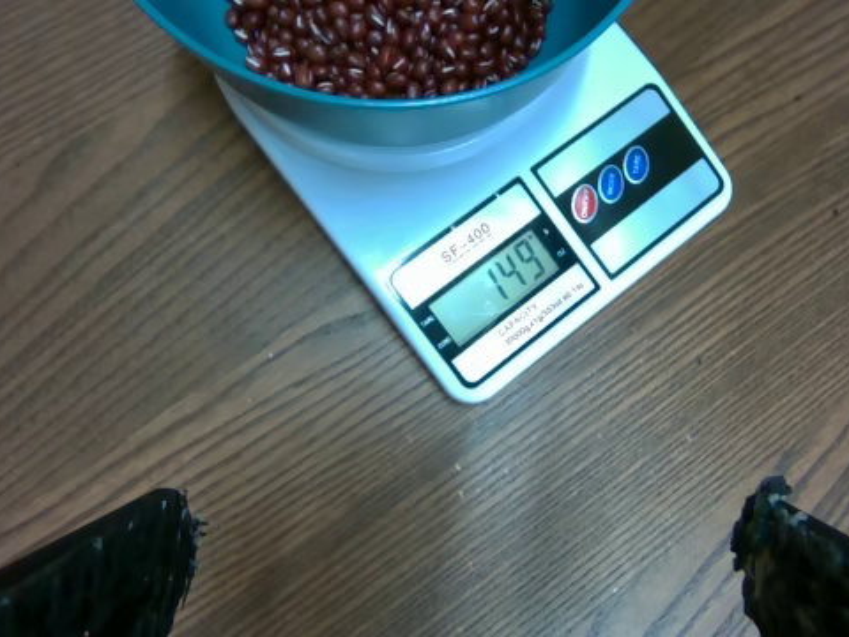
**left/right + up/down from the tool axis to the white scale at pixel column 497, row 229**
Right by 0.4 inches, then up by 0.2 inches.

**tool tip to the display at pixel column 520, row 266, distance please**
5.7 inches.

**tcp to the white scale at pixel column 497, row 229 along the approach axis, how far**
5.9 inches.

